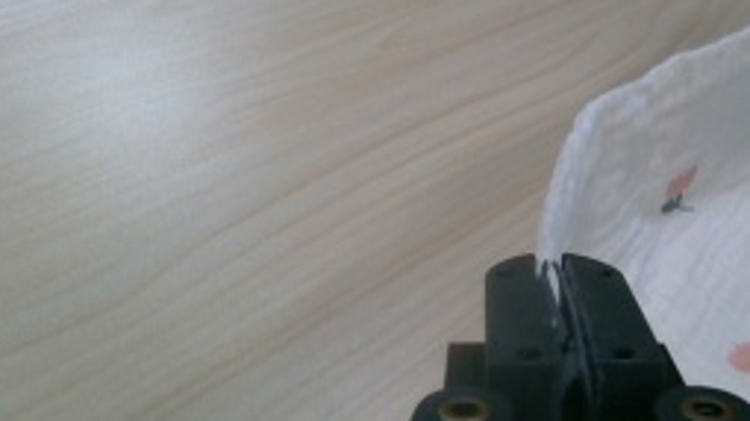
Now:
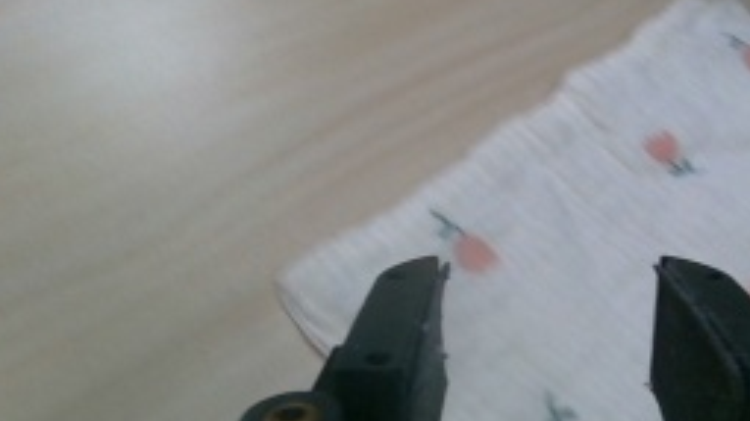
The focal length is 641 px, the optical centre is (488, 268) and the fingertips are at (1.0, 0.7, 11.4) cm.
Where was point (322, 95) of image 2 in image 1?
[293, 149]
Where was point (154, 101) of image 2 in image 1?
[118, 156]
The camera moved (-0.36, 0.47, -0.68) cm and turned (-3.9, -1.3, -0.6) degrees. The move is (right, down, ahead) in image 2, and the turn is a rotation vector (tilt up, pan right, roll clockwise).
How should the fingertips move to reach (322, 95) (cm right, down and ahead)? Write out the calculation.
Match in image 1: (293, 149)
Lens distortion: small, but the point shifts too little to triangulate reliably
Estimated depth ≈ 24.4 cm
Right of the camera = (x − centre x) × depth / focal length = (322 − 488) × 24.4 / 641 = -6.3 cm
Down from the camera = (y − centre y) × depth / focal length = (95 − 268) × 24.4 / 641 = -6.6 cm
Offset = (right, down, depth) − fingertips = (-6.3, -6.6, 24.4) − (1.0, 0.7, 11.4) = (-7.3, -7.3, 13.0) cm
Between the fingers? no
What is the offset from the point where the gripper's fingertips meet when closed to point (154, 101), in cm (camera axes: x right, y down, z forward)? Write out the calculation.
Match in image 1: (118, 156)
Lens distortion: small
Without the rotation = (118, 156) rotated by (3.9, 1.3, 0.6) degrees = (133, 108)
Shift in x = 133 − 154 = -21 px
Pixels from centre = 133 − 488 = -355 px
Depth = (focal length × move right − pixels from centre × move ahead) / shift = (641 × (-0.36) − (-355) × (-0.68)) / (-21) = (-230.76 − 241.4) / (-21) = -472.16 / (-21) = 22.5 cm
Right of the camera = (x − centre x) × depth / focal length = (154 − 488) × 22.5 / 641 = -11.7 cm
Down from the camera = (y − centre y) × depth / focal length = (101 − 268) × 22.5 / 641 = -5.9 cm
Offset = (right, down, depth) − fingertips = (-11.7, -5.9, 22.5) − (1.0, 0.7, 11.4) = (-12.7, -6.6, 11.1) cm
Between the fingers? no
